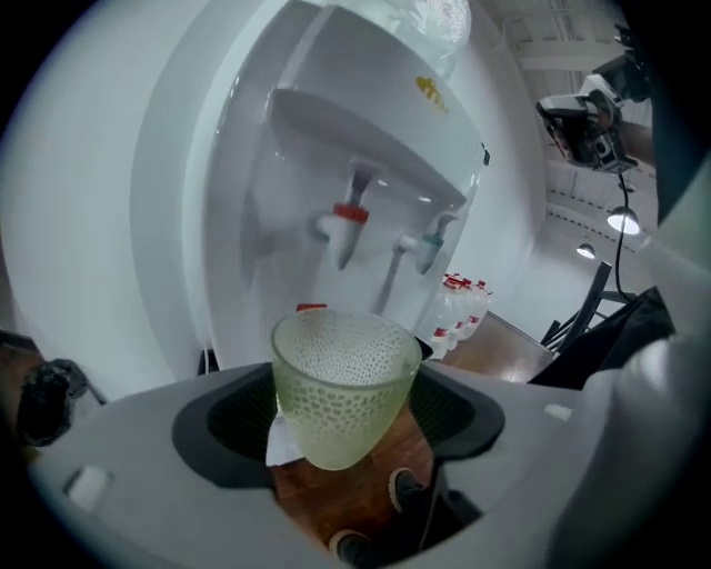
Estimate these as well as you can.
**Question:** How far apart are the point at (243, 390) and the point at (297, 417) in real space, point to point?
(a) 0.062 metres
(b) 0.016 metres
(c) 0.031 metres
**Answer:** c

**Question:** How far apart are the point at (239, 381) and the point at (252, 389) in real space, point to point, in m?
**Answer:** 0.007 metres

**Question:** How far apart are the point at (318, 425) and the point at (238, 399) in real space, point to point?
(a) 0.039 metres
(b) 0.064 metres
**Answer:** a

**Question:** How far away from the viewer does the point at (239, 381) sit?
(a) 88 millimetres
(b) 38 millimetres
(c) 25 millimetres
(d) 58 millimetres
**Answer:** d

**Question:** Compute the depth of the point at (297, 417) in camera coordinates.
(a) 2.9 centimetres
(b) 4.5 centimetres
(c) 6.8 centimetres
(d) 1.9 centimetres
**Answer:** c

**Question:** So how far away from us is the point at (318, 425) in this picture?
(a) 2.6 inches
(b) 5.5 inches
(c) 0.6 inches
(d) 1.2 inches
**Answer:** a

